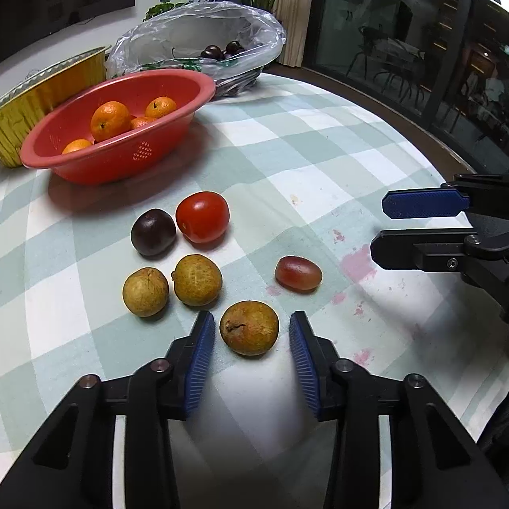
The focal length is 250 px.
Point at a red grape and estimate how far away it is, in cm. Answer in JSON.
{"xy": [297, 272], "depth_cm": 13.5}
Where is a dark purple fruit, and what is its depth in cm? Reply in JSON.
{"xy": [153, 233], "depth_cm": 13.6}
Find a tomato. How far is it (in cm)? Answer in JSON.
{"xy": [201, 216], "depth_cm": 13.9}
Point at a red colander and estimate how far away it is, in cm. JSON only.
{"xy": [118, 161], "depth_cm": 15.3}
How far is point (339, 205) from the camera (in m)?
0.185
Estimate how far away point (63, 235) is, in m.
0.152
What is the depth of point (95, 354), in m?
0.111
